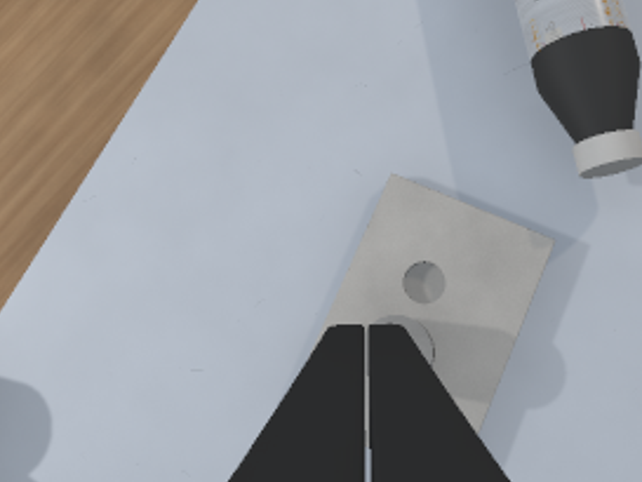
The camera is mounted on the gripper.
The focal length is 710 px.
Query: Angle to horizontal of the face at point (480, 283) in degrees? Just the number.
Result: 0
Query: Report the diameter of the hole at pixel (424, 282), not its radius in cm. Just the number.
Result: 2.0
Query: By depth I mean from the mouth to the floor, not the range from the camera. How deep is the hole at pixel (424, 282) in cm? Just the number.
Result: 0.6
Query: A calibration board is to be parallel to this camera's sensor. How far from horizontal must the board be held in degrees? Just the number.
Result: 14
